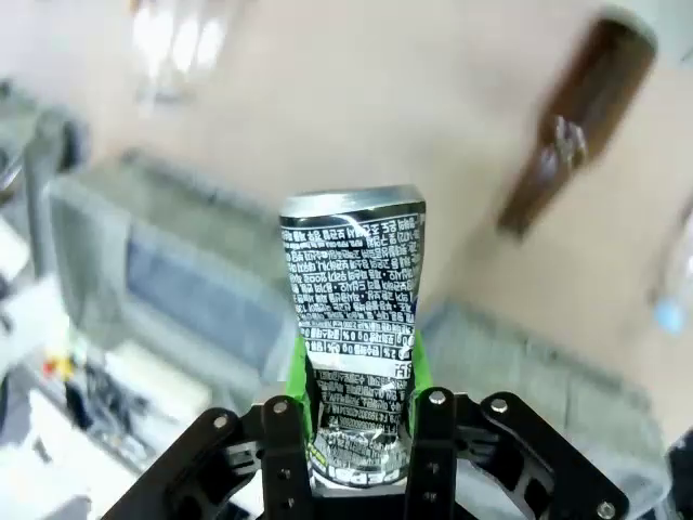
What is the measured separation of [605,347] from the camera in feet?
1.01

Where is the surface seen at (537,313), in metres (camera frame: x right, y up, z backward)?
(0.167, -0.040, -0.318)

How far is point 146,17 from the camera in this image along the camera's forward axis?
315 mm

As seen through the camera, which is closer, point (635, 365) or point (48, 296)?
point (635, 365)

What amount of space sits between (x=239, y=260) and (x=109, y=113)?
277mm

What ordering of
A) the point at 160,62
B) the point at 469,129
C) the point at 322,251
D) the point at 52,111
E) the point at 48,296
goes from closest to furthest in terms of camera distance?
the point at 322,251, the point at 469,129, the point at 160,62, the point at 52,111, the point at 48,296

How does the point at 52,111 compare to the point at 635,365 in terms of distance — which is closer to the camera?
the point at 635,365

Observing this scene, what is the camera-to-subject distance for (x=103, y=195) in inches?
11.37

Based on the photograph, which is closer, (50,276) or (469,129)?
(469,129)

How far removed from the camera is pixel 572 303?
0.30m

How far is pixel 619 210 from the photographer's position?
0.864 feet

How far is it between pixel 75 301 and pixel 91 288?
30 mm

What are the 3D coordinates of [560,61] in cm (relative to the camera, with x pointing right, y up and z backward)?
(16.0, 15.5, -23.7)

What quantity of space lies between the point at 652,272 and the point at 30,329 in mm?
954

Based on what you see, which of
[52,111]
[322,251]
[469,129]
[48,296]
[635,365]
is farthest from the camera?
[48,296]

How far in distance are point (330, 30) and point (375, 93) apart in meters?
0.07

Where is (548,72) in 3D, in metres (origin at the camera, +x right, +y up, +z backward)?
(0.151, 0.146, -0.244)

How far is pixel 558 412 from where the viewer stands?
24.7 centimetres

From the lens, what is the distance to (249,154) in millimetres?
342

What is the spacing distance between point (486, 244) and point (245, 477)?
26.4 cm

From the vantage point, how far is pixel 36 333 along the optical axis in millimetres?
610

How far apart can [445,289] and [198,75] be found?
30.2cm

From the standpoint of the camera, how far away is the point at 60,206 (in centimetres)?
31.3
